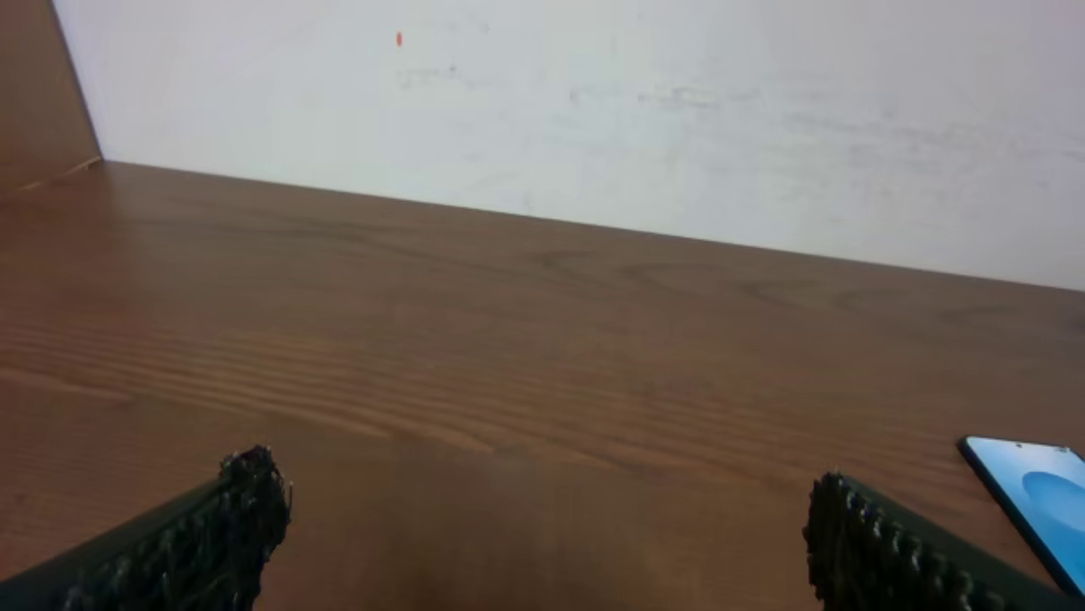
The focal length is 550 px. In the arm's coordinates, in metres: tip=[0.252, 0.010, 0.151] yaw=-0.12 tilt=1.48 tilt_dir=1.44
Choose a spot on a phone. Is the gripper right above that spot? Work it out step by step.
Phone: at (1029, 474)
Spot straight below the gripper: below the image
Offset right in the image ~ 0.320 m
Offset up in the image ~ 0.172 m
Image right, in the arm's axes = (cos(yaw), sin(yaw)) = (cos(-0.12), sin(-0.12)) = (0.993, -0.120)
Image up, in the arm's axes = (-sin(yaw), cos(yaw)) = (0.120, 0.993)
Move = offset right * image right + offset up * image up = 0.320 * (0.993, -0.120) + 0.172 * (0.120, 0.993) = (0.338, 0.132) m
Goal = tip + move = (0.252, 0.010) + (0.338, 0.132) = (0.590, 0.142) m
Length of the move = sqrt(0.338**2 + 0.132**2) = 0.363 m
Lined up (within 0.02 m)? 0.363 >= 0.02, so no
